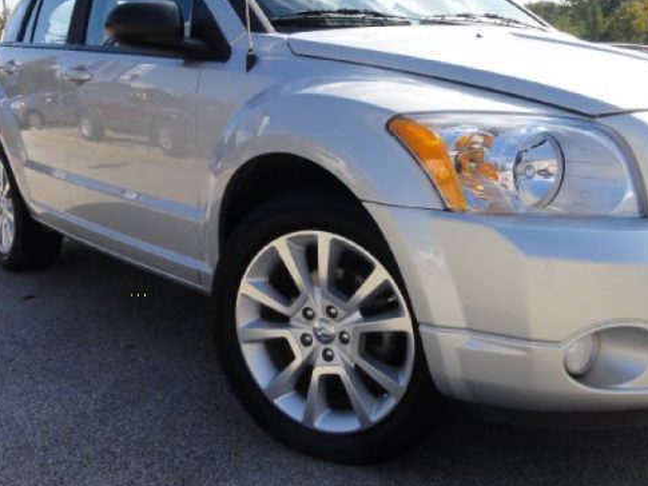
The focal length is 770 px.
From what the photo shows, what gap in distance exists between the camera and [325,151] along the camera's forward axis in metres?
2.16

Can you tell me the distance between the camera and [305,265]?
7.69 ft

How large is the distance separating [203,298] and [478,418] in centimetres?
248

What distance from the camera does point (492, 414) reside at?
196 cm

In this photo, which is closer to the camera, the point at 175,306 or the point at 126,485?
the point at 126,485

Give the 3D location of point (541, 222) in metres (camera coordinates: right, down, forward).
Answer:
(0.52, -0.05, 1.80)

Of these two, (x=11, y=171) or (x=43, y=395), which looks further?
(x=11, y=171)

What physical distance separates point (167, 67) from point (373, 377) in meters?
1.48

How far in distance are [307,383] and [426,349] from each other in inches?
22.8

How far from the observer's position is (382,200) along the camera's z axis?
2.00 metres

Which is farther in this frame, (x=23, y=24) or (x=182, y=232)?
(x=23, y=24)

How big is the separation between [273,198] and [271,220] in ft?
0.53

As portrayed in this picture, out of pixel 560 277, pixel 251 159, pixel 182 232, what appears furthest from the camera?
pixel 182 232

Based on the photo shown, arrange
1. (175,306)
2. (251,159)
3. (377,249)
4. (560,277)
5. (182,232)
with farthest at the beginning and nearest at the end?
1. (175,306)
2. (182,232)
3. (251,159)
4. (377,249)
5. (560,277)

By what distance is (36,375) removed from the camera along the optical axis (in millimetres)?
3160

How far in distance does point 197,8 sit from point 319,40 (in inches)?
26.6

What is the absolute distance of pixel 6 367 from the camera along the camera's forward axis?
3.26m

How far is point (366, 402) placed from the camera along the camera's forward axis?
2247 millimetres

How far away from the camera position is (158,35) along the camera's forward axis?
2.66 meters

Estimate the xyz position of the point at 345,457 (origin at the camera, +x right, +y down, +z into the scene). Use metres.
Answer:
(0.06, 0.62, 2.25)

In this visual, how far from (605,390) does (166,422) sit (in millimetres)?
1523

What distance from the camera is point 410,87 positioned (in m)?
2.11

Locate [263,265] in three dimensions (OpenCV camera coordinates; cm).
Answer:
(-18, 7, 244)
